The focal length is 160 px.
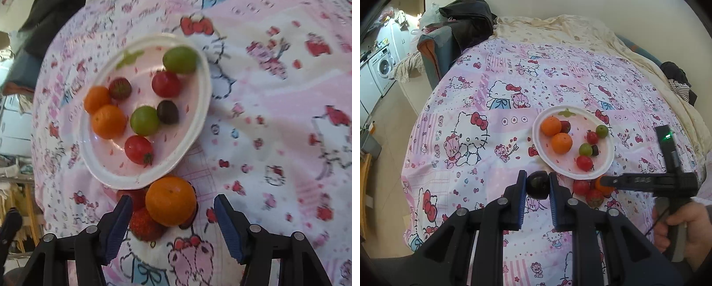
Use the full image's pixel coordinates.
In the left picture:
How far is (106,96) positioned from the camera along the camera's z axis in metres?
0.193

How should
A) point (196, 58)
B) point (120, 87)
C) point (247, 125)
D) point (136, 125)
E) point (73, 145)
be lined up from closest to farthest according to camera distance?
point (247, 125)
point (196, 58)
point (136, 125)
point (120, 87)
point (73, 145)

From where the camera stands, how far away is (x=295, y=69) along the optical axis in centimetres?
10.8

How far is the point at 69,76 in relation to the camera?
0.979 feet

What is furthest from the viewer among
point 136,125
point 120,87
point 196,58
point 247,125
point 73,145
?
point 73,145

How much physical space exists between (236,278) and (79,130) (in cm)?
26.3

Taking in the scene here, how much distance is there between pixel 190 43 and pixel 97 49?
0.231 m

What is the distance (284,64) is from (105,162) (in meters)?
0.234

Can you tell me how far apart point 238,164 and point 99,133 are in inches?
6.23

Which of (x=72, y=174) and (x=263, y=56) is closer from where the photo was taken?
(x=263, y=56)

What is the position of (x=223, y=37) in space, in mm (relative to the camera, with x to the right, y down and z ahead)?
(52, -116, 142)

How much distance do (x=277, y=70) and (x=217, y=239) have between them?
0.162m

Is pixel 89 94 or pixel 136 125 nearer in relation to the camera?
pixel 136 125

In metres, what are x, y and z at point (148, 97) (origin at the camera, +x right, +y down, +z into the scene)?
(-0.034, -0.057, 0.191)

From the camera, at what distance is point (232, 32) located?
137 millimetres

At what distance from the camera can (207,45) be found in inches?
5.91

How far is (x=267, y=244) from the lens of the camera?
0.055 m

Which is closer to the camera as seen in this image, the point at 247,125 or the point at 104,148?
the point at 247,125

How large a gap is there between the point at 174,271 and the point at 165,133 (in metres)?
0.142

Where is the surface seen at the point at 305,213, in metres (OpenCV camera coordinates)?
(0.098, 0.050, 0.082)

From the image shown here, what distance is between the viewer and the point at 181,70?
14.4 cm

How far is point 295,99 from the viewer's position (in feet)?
0.337

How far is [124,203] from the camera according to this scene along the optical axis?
0.100 m
